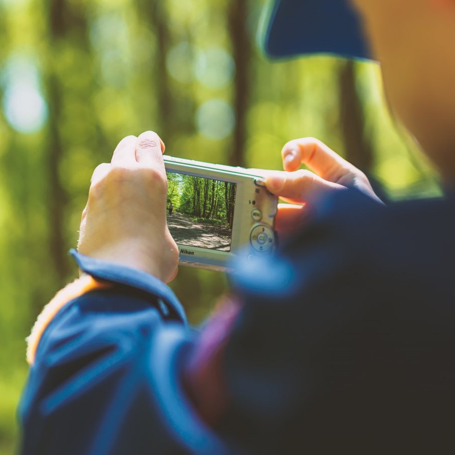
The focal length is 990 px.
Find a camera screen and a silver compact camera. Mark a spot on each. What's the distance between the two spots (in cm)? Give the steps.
Camera screen: at (200, 211), depth ≈ 56.5 cm
Silver compact camera: at (218, 212), depth ≈ 55.9 cm
Gap across the image ≈ 1.0 cm
Depth gap = 56.5 − 55.9 = 0.6 cm
Total distance = √(gap across the image² + depth gap²) = √(1.0² + 0.6²) = 1.2 cm
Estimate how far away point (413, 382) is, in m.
0.304
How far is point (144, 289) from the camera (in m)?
0.392
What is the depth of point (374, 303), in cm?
30.5
